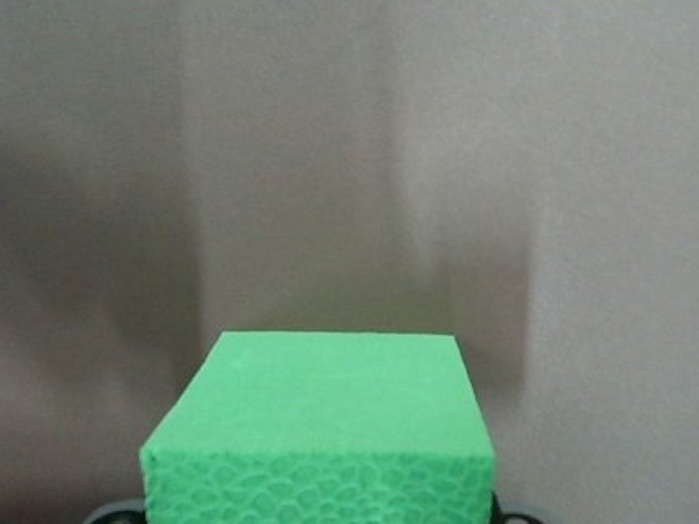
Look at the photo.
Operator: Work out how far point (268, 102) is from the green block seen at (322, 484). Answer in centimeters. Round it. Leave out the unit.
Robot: 9
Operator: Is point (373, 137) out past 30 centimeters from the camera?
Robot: No.
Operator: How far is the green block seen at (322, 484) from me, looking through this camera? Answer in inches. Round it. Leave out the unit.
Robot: 4
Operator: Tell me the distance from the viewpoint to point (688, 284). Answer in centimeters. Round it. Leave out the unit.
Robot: 16
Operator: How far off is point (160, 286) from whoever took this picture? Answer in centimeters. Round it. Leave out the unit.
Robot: 16
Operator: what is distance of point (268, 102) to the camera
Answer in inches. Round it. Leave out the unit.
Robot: 6
